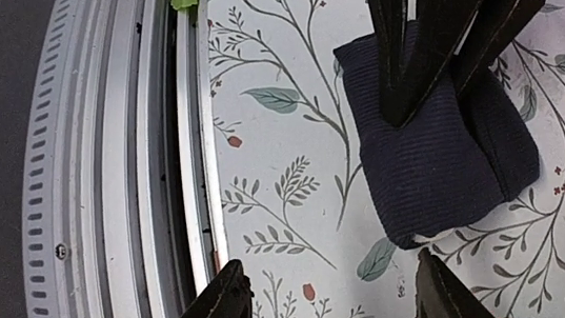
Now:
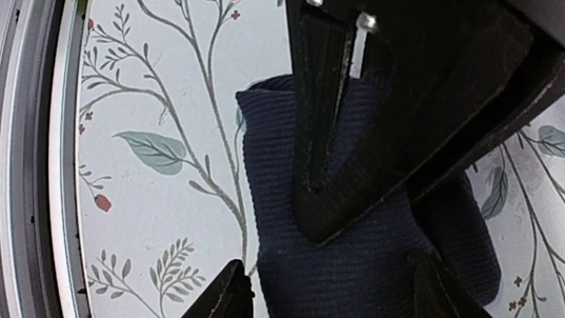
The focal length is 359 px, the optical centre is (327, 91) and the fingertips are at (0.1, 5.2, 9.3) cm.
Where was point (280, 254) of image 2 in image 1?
[374, 138]
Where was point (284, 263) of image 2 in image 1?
[378, 143]
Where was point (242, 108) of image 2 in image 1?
[339, 57]
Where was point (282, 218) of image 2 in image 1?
[374, 118]
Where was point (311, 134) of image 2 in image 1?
[388, 53]
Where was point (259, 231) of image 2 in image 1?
[359, 131]
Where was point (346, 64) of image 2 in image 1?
[404, 11]
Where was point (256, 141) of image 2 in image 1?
[351, 72]
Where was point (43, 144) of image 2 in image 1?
[172, 118]
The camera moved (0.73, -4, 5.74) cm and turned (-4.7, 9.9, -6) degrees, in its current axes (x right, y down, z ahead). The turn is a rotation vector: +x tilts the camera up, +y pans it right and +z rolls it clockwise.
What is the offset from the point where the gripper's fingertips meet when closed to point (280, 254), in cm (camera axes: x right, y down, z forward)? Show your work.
Match in image 1: (374, 138)
Lens distortion: too large to triangulate
Depth ≈ 9.7 cm
Right of the camera ≈ -1.4 cm
Down from the camera ≈ 4.8 cm
From the fingertips = (right, down, depth) - fingertips = (-1.4, 4.8, 9.7) - (0.1, 5.2, 9.3) = (-1.5, -0.4, 0.4) cm
Between the fingers? maybe
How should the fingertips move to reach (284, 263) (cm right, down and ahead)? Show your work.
Match in image 1: (378, 143)
Lens distortion: too large to triangulate
Depth ≈ 9.5 cm
Right of the camera ≈ -1.3 cm
Down from the camera ≈ 5.0 cm
From the fingertips = (right, down, depth) - fingertips = (-1.3, 5.0, 9.5) - (0.1, 5.2, 9.3) = (-1.4, -0.2, 0.2) cm
Between the fingers? yes
